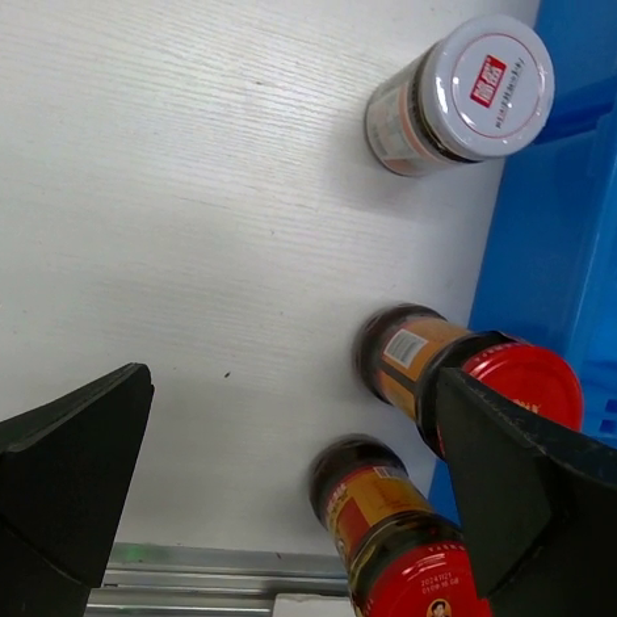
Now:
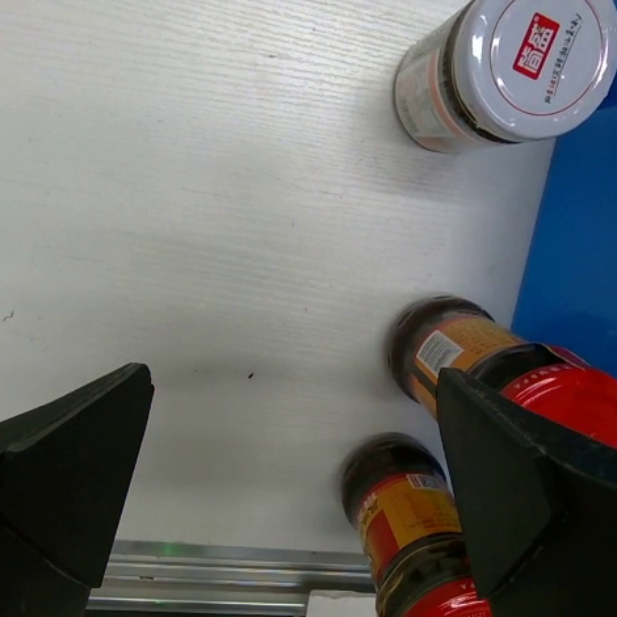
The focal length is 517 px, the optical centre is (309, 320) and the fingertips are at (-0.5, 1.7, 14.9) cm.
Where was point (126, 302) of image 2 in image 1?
[112, 299]
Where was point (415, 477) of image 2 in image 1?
[381, 468]
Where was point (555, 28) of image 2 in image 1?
[503, 68]
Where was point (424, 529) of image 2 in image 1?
[392, 509]
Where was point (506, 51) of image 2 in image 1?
[464, 84]
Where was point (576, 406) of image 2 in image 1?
[526, 378]
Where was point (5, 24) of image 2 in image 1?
[16, 36]
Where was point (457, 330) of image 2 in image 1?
[421, 326]
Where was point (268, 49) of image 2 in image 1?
[256, 76]
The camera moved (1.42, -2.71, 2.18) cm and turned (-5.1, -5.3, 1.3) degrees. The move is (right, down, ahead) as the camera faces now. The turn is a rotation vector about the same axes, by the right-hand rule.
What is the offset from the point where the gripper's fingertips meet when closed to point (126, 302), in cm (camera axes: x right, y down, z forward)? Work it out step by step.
Match in image 1: (112, 299)
Lens distortion: small
With the camera's turn undone = (112, 299) rotated by (5.1, 5.3, -1.3) degrees = (163, 258)
Shift in y = 258 - 302 = -44 px
Pixels from centre = 258 - 320 = -62 px
Depth = (focal length * move down - pixels from centre * move ahead) / shift = (517 * (-2.71) - (-62) * 2.18) / (-44) = (-1401.07 - (-135.16)) / (-44) = -1265.91 / (-44) = 28.8 cm
Right of the camera = (x - centre x) * depth / focal length = (126 - 309) * 28.8 / 517 = -10.2 cm
Down from the camera = (y - centre y) * depth / focal length = (302 - 320) * 28.8 / 517 = -1.0 cm
From the fingertips = (right, down, depth) - fingertips = (-10.2, -1.0, 28.8) - (-0.5, 1.7, 14.9) = (-9.7, -2.7, 13.9) cm
Between the fingers? no
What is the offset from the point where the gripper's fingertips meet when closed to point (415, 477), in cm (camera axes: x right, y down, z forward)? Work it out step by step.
Match in image 1: (381, 468)
Lens distortion: small
With the camera's turn undone = (381, 468) rotated by (5.1, 5.3, -1.3) degrees = (431, 419)
Shift in y = 419 - 477 = -58 px
Pixels from centre = 419 - 320 = 99 px
Depth = (focal length * move down - pixels from centre * move ahead) / shift = (517 * (-2.71) - 99 * 2.18) / (-58) = (-1401.07 - 215.82) / (-58) = -1616.89 / (-58) = 27.9 cm
Right of the camera = (x - centre x) * depth / focal length = (415 - 309) * 27.9 / 517 = 5.7 cm
Down from the camera = (y - centre y) * depth / focal length = (477 - 320) * 27.9 / 517 = 8.5 cm
From the fingertips = (right, down, depth) - fingertips = (5.7, 8.5, 27.9) - (-0.5, 1.7, 14.9) = (6.2, 6.8, 13.0) cm
Between the fingers? no
